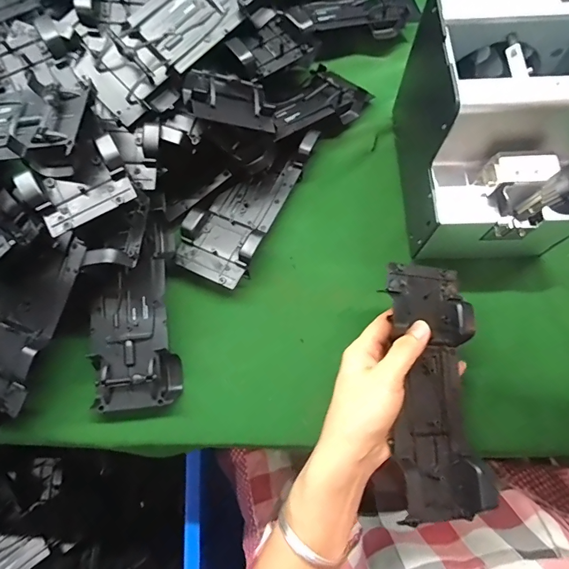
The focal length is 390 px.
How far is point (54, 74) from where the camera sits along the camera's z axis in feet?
1.116

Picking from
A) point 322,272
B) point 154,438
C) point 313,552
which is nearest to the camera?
point 313,552

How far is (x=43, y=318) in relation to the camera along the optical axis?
326 mm

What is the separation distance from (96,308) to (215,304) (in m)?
0.104

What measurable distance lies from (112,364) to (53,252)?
10.9 cm

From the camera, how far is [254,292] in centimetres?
37.8

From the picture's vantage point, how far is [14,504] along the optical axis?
0.575 m

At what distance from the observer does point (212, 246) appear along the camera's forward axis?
0.376 m

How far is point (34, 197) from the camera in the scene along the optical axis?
0.298m

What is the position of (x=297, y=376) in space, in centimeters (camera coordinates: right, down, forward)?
(1.2, 8.4, 35.5)

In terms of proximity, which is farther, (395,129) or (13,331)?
(395,129)

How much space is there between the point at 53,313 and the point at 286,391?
8.33 inches

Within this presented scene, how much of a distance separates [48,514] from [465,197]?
2.238 ft

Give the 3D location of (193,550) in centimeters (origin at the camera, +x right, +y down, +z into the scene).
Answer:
(-11.1, 32.3, 47.0)

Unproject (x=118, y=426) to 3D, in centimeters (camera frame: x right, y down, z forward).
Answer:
(-14.9, 12.7, 34.5)

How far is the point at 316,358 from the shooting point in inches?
14.14

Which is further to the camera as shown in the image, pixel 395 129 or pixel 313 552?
pixel 395 129

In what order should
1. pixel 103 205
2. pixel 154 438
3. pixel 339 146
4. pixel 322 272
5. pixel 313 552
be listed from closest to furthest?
pixel 313 552 → pixel 103 205 → pixel 154 438 → pixel 322 272 → pixel 339 146

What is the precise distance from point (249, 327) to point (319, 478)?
0.477ft

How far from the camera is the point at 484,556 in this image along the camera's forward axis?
1.078ft

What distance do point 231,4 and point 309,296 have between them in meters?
0.278

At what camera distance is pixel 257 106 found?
1.144 feet

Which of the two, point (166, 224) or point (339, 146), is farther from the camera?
point (339, 146)
